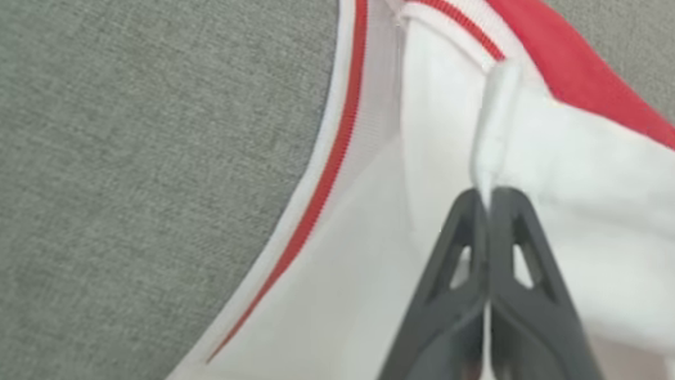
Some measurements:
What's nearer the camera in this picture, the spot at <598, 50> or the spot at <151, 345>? spot at <151, 345>
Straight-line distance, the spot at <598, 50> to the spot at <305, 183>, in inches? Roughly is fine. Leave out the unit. 5
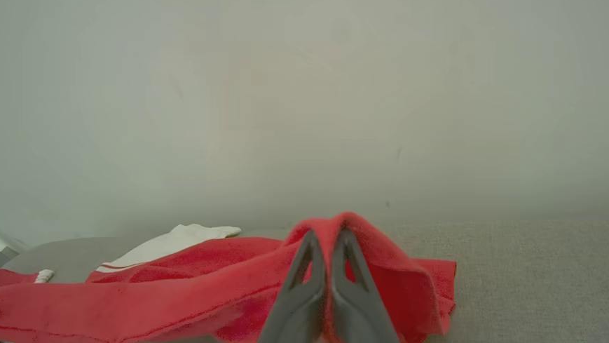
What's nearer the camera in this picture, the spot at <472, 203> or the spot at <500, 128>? spot at <500, 128>
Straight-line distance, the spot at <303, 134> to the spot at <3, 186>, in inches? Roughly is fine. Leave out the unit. 27
